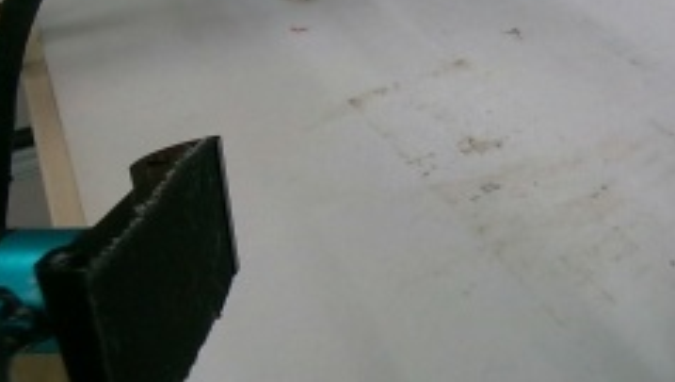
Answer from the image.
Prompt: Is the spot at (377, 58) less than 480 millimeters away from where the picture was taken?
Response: Yes

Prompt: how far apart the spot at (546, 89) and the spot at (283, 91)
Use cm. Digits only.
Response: 14.5

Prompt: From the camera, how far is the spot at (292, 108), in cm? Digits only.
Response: 33.6

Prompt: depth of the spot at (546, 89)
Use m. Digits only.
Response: 0.323

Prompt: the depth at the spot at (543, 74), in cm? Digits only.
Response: 33.4

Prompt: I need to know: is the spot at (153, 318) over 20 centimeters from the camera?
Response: No

